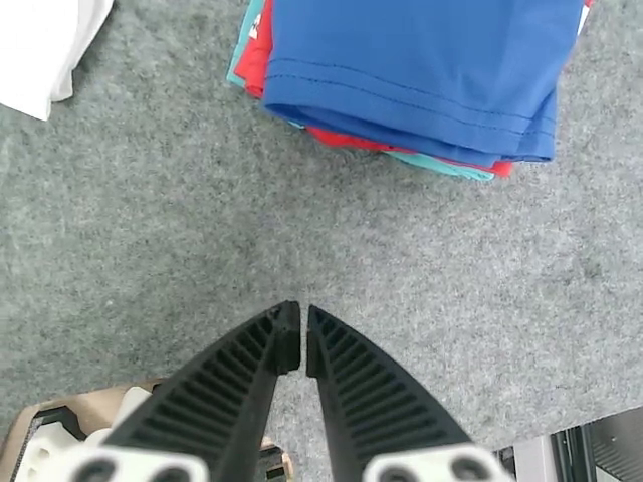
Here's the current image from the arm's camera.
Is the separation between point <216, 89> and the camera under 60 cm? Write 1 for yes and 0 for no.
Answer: 1
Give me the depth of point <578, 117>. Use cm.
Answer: Around 27.8 cm.
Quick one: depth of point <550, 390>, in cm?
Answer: The camera is 29.5 cm from point <550, 390>.
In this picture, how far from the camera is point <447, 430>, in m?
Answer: Around 0.086 m.
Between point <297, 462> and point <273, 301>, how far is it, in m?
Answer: The distance is about 0.095 m.
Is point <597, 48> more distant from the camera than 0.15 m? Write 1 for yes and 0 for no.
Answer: 1
